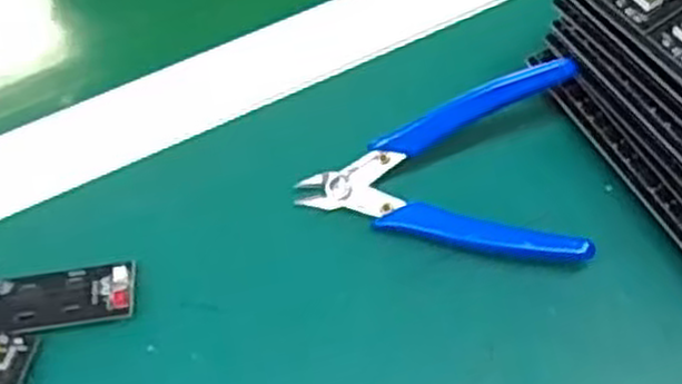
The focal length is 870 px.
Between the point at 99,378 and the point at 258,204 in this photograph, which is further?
the point at 258,204

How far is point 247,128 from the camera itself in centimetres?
39.6

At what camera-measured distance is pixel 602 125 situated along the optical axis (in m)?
0.353

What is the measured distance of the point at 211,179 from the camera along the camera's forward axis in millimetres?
381

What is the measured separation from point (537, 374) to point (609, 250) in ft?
0.204

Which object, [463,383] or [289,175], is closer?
[463,383]

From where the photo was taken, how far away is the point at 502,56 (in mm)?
381

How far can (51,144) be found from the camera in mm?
400

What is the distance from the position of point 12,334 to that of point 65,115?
108mm

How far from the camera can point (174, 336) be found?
34.2cm

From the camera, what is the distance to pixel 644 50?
318 mm

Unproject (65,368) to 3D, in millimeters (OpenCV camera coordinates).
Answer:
(-100, 65, 336)

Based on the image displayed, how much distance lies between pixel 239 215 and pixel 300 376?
0.249 feet

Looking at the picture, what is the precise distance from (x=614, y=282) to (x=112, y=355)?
196 millimetres

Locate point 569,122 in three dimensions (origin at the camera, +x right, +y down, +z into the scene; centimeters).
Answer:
(9.8, -3.0, 36.2)

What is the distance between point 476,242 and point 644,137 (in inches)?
3.10

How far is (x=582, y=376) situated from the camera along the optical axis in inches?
12.55

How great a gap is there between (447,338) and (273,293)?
0.072 metres

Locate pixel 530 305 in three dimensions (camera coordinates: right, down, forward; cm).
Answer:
(7.5, 4.4, 33.3)

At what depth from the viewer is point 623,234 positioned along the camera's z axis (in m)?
0.346
